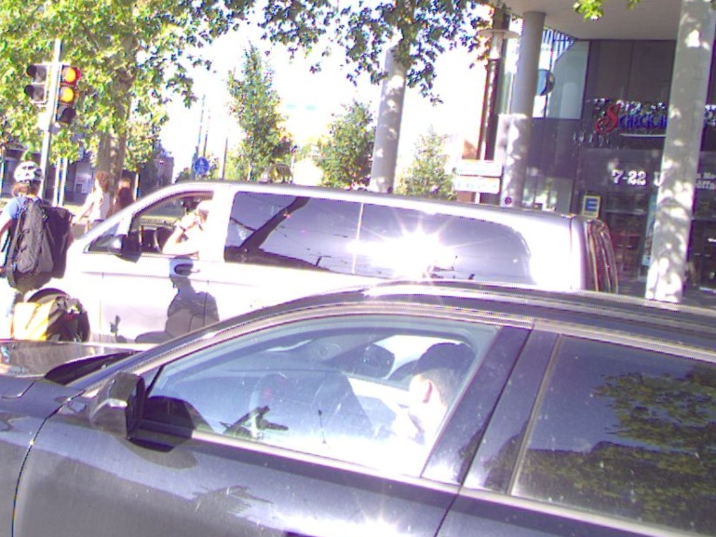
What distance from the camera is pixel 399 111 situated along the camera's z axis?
31.3m

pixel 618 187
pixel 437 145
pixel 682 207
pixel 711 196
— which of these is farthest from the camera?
pixel 437 145

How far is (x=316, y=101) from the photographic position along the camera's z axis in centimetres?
4955

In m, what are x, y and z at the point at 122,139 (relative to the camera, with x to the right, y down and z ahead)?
(-4.51, -2.39, 17.11)

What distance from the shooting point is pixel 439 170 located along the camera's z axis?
55.4 meters

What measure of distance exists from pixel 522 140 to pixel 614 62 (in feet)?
26.6

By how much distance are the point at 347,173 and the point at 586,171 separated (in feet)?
42.9

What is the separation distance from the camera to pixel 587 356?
2.17m

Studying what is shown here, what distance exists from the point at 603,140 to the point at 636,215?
16.7 ft

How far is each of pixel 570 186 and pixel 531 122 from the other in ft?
20.0

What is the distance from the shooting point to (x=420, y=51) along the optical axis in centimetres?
2053

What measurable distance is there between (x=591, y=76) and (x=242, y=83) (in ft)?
47.5

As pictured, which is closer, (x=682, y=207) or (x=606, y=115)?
(x=682, y=207)

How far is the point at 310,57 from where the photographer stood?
18.0 metres

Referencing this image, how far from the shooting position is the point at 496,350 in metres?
2.24

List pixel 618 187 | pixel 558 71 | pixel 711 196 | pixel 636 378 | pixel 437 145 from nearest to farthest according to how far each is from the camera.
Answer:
pixel 636 378, pixel 711 196, pixel 618 187, pixel 558 71, pixel 437 145

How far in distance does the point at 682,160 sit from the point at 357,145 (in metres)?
22.2

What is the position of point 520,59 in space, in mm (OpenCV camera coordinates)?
(5998, -7781, 36838)

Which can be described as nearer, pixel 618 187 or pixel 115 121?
pixel 115 121

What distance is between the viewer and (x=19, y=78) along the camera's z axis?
1499 centimetres

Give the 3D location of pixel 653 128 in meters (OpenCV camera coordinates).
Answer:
(10.68, -5.09, 36.93)

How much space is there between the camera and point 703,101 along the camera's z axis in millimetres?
24828
